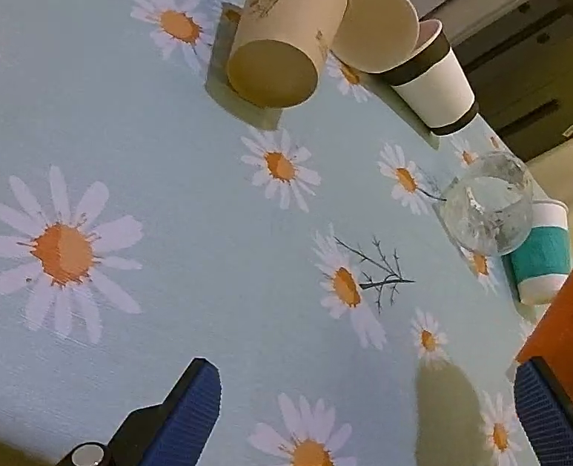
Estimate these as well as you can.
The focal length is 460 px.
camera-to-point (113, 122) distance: 19 centimeters
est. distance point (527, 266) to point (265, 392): 31 centimeters
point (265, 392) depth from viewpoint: 19 centimeters
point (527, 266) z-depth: 39 centimeters
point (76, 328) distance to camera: 15 centimeters
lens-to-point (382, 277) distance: 27 centimeters
